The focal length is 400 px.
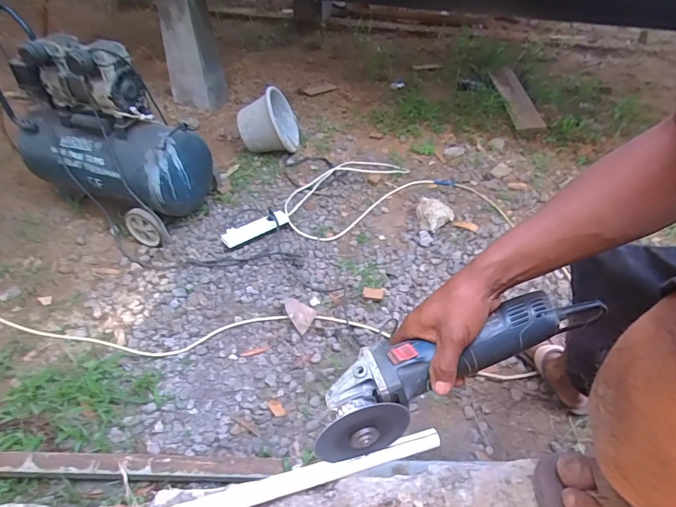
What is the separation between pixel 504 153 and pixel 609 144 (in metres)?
0.461

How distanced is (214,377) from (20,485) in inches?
16.53

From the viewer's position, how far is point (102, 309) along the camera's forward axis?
1.180 m

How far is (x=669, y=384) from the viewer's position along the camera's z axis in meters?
0.126

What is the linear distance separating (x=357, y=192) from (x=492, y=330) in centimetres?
128.6

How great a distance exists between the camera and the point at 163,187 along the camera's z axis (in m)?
1.259

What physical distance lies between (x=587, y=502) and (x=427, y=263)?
3.301 ft

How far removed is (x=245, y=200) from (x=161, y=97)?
3.520ft

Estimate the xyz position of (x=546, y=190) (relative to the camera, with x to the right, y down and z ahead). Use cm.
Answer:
(83.8, -25.2, 162.8)

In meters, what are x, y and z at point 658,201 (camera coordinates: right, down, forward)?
(0.298, -0.048, 0.377)

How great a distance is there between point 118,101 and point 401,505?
4.091 feet

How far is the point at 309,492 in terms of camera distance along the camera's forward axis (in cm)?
41.7

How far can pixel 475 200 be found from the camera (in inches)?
62.69

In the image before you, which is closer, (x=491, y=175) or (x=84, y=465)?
(x=84, y=465)

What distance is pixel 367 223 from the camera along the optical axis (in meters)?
1.523

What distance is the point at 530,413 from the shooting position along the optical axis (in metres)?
0.997

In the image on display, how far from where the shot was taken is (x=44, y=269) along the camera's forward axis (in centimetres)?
127.4

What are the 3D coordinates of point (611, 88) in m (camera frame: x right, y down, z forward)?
(1.508, -0.910, 2.234)

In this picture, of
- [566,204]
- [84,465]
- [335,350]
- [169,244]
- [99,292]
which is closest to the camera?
[566,204]

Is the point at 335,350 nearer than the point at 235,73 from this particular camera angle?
Yes

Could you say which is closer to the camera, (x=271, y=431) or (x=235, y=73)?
(x=271, y=431)

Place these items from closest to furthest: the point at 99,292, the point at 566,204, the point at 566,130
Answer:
the point at 566,204 < the point at 99,292 < the point at 566,130

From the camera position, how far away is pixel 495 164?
5.748 ft
